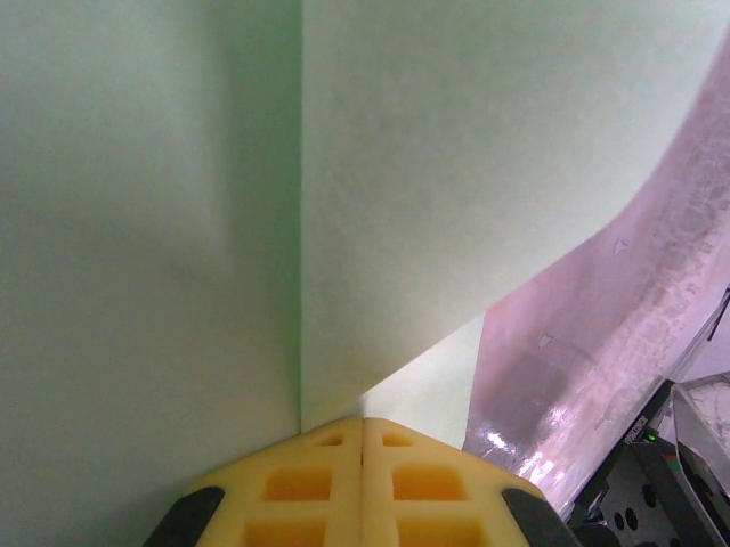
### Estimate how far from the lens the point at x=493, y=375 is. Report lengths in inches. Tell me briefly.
The depth is 5 inches.

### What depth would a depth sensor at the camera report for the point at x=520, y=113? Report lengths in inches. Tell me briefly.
It's 4 inches away.

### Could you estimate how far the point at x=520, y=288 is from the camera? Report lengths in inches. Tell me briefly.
Around 5 inches.

